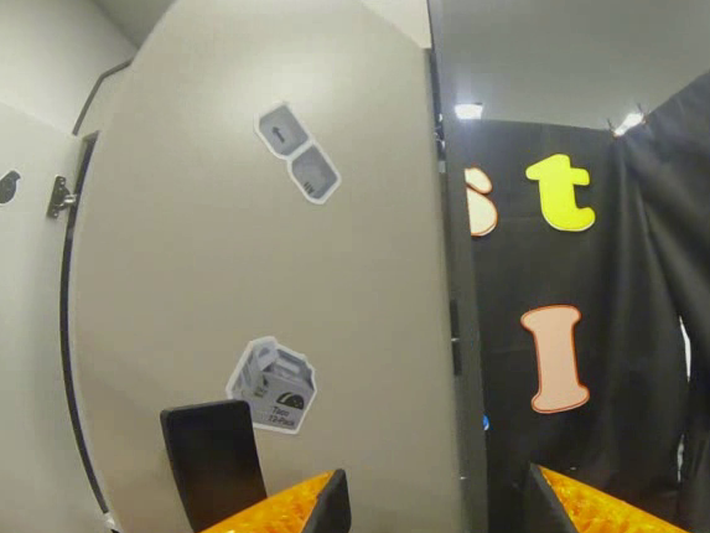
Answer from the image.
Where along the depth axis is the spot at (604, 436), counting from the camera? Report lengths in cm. 83.7
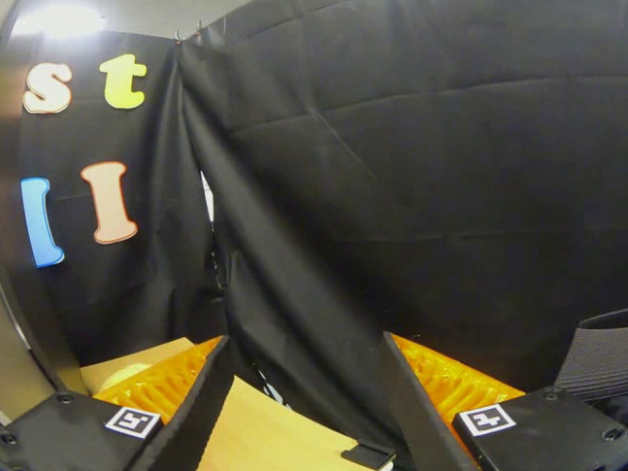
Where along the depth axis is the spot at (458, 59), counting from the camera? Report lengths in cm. 52.4
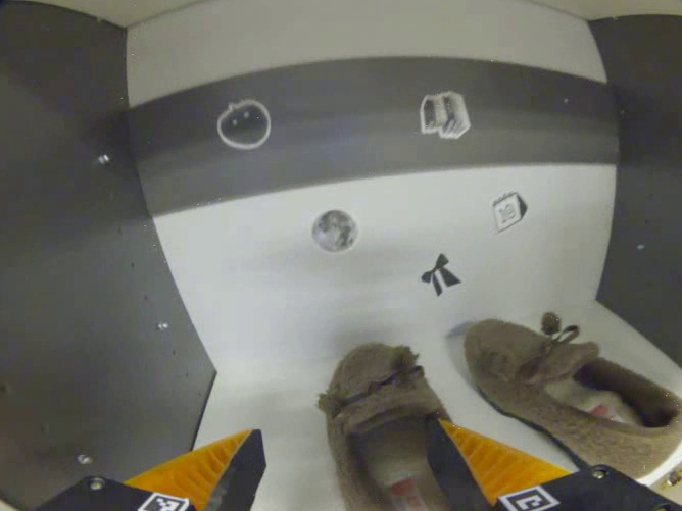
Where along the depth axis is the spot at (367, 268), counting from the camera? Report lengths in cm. 31.9
